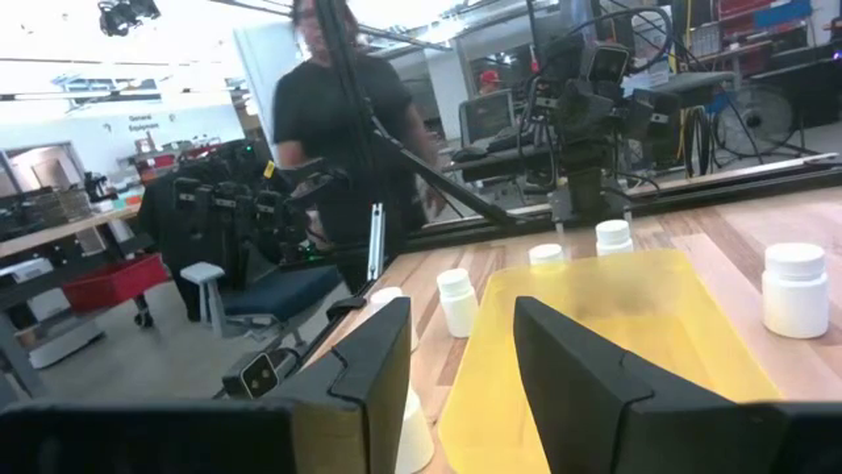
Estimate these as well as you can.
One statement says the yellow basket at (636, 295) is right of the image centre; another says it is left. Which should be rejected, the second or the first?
the second

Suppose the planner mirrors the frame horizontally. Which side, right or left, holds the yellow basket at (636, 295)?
left

